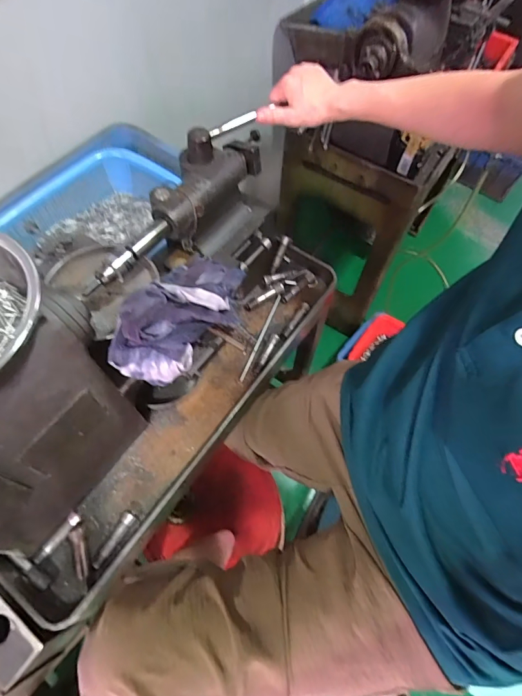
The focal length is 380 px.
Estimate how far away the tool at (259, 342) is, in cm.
68.0
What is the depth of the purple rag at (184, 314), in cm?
44.1
